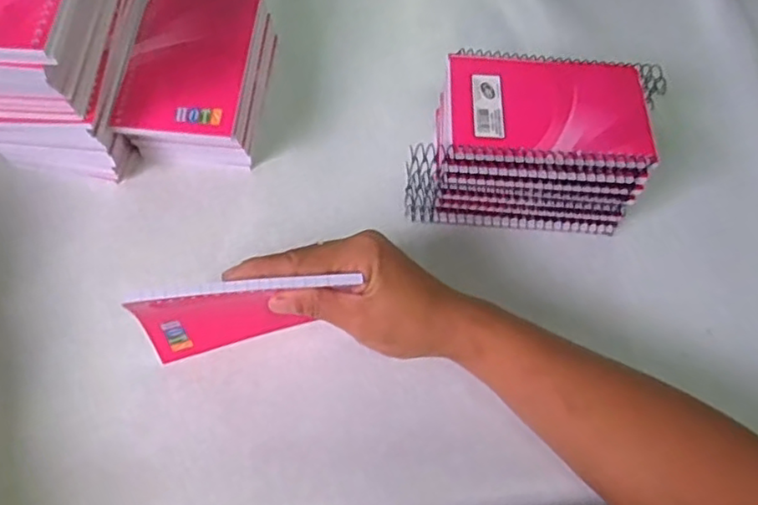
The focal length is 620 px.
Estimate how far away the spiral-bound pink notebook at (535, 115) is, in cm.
41.0
